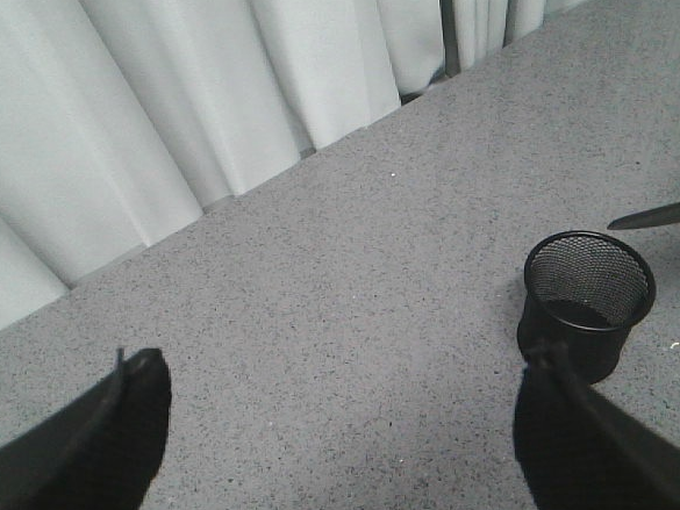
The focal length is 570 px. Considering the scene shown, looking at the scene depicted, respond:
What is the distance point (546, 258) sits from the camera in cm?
44.6

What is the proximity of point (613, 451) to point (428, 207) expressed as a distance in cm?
53.7

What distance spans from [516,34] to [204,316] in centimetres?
58.8

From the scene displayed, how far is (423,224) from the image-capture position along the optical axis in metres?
0.59

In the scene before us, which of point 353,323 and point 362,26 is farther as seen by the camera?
point 362,26

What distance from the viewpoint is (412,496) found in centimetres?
43.9

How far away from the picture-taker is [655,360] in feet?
1.56

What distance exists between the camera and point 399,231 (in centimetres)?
59.4

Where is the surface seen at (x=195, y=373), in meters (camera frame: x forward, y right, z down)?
(0.525, -0.130, 0.107)

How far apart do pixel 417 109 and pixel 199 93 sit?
286mm

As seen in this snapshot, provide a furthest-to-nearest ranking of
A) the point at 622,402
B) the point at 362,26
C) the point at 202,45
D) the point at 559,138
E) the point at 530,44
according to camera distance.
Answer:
the point at 530,44 > the point at 559,138 > the point at 362,26 > the point at 202,45 > the point at 622,402

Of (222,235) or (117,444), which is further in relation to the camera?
(222,235)

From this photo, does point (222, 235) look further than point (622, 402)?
Yes

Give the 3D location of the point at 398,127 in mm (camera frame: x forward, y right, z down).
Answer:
(694, 71, -156)

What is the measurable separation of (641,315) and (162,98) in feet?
1.48

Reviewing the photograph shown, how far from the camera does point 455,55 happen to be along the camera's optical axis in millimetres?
768

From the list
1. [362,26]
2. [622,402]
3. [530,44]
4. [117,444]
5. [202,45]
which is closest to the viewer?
[117,444]

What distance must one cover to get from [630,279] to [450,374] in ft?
0.53

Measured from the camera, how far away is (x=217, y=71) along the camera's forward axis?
1.756 feet

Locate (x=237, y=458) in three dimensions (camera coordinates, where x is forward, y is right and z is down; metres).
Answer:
(0.474, -0.082, 0.164)

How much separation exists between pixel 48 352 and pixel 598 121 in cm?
63.2

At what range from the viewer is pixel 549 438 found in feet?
0.33

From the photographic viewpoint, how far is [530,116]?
2.212 feet
